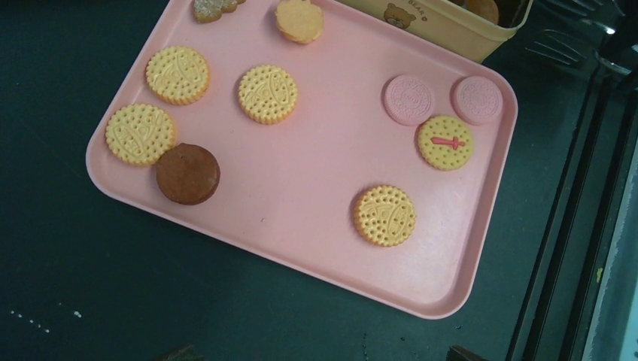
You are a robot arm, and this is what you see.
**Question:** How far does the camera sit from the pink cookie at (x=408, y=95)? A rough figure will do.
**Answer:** Around 28 centimeters

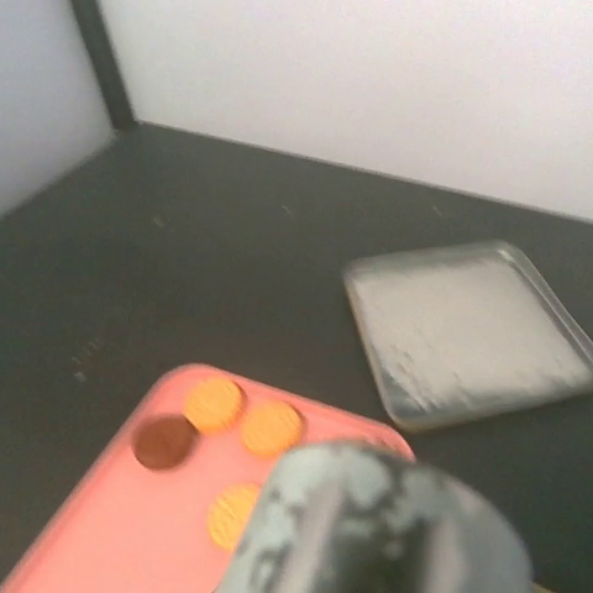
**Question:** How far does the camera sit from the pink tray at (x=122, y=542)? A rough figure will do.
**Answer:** Around 36 centimeters

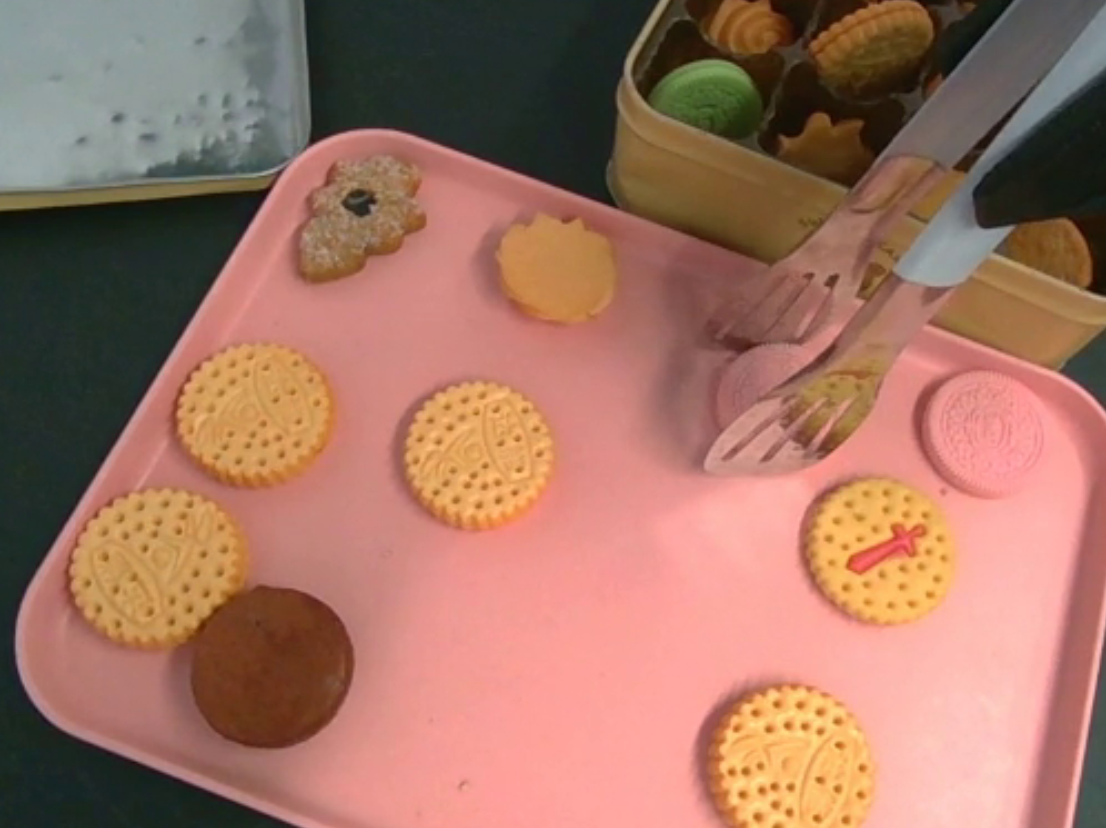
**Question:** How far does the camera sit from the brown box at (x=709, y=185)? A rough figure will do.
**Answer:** Around 32 centimeters

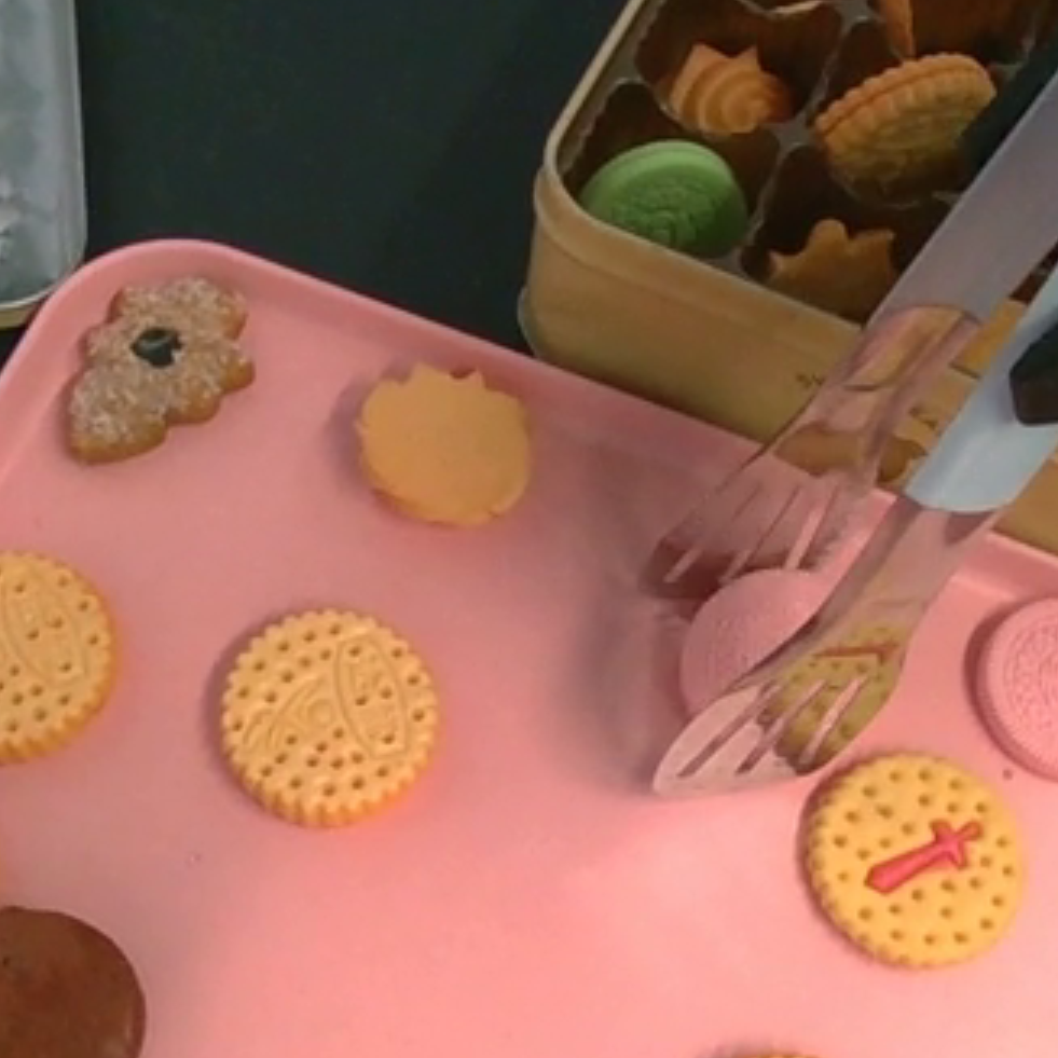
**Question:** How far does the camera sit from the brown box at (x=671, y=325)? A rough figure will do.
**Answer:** Around 32 centimeters

